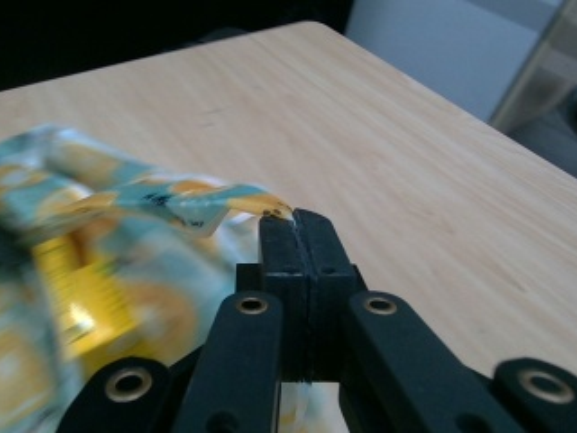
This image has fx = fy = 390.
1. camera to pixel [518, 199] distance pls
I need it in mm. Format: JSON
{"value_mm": 412}
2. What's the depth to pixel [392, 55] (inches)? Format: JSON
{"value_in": 61}
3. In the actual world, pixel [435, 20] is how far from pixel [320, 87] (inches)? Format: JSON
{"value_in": 44}
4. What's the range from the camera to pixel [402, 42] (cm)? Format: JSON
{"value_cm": 150}
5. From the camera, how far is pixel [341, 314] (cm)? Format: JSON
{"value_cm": 7}
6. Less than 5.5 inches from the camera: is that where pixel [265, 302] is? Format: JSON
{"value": true}
